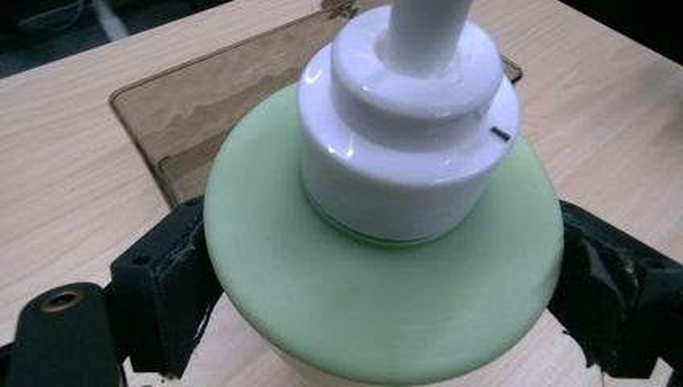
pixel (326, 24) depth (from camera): 30.6 centimeters
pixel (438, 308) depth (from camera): 6.5 centimeters
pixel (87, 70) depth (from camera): 36.0 centimeters
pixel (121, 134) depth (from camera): 31.6 centimeters
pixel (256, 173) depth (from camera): 7.8 centimeters
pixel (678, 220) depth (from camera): 28.7 centimeters
